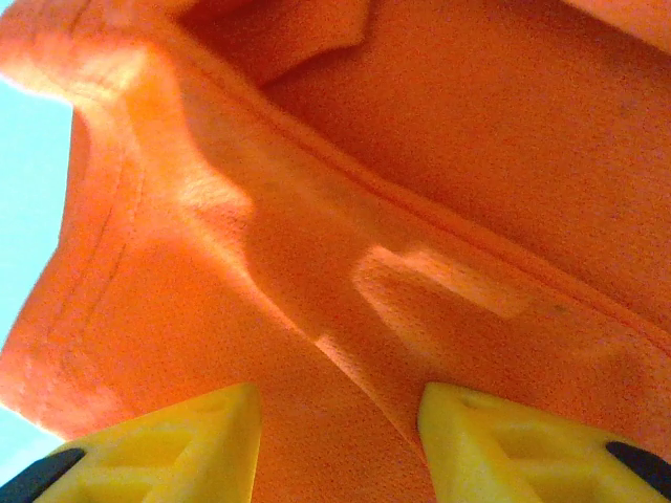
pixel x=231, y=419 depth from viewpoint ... 7cm
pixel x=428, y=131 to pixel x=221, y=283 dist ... 6cm
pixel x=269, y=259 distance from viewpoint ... 9cm
